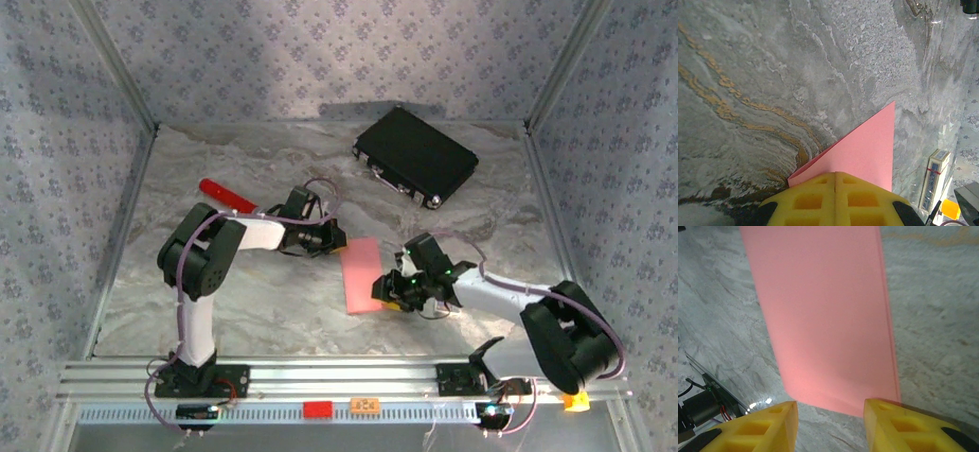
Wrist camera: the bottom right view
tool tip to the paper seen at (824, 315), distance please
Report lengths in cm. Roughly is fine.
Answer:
About 5cm.
